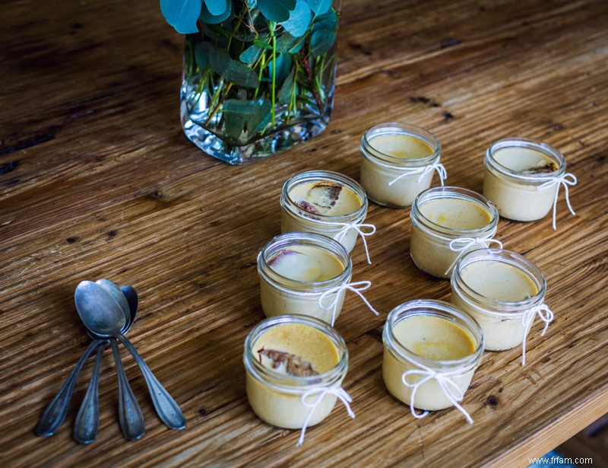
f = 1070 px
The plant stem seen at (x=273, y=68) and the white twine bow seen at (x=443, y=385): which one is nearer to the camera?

The nearer one is the white twine bow.

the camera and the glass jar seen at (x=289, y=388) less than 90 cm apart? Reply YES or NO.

YES.

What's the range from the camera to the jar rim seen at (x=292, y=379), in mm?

704 mm.

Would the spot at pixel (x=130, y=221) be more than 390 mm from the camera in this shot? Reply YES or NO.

YES.

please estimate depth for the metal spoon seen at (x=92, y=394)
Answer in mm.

Its depth is about 733 mm.

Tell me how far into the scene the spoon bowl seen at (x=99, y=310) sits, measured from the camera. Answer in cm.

The depth is 79.1 cm.

